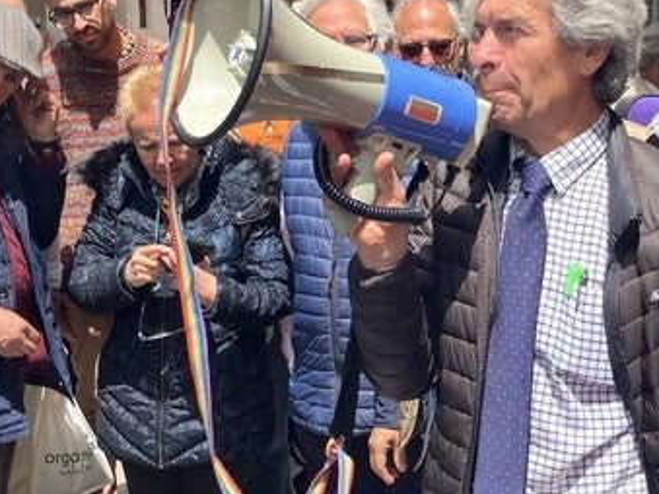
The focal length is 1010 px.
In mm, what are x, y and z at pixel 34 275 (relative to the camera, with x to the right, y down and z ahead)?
(-796, 76, 2862)

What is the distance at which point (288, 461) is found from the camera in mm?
3553

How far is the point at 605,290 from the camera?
1694mm

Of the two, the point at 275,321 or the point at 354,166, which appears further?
the point at 275,321

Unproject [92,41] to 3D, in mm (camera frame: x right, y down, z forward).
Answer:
(-817, -716, 3625)

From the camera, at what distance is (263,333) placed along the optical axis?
3.07 metres

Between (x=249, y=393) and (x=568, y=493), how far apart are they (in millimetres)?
1417

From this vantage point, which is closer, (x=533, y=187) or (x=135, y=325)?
(x=533, y=187)

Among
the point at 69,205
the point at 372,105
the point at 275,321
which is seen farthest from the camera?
the point at 69,205

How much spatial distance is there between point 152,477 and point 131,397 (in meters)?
0.26

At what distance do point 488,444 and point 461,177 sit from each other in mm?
497

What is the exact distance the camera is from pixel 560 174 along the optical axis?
70.6 inches

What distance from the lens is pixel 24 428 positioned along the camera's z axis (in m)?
2.71

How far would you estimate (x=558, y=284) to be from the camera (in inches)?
69.5

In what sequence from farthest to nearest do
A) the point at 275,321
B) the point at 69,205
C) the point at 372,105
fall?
the point at 69,205 → the point at 275,321 → the point at 372,105

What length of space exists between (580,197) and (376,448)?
96 cm

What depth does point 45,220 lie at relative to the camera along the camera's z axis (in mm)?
3100

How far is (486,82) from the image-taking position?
69.3 inches

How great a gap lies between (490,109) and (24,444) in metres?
2.04

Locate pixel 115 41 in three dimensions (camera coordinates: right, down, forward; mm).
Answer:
(-754, -733, 3701)

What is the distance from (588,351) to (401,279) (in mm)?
353

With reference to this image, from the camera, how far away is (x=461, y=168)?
183 cm
